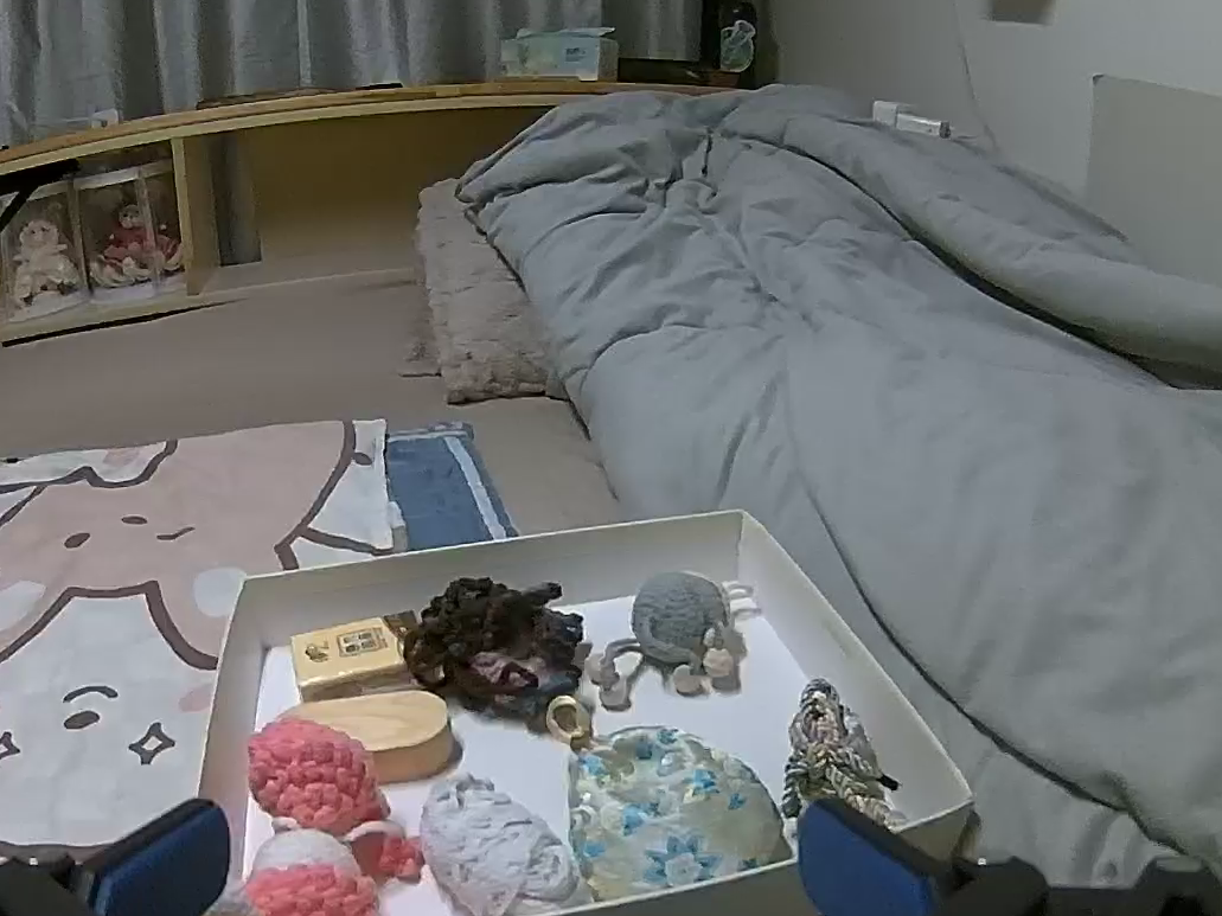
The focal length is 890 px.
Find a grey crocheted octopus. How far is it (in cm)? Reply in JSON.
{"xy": [683, 613], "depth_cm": 46.5}
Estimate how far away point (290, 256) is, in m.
1.425
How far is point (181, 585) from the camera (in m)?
0.592
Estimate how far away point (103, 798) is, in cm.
41.9
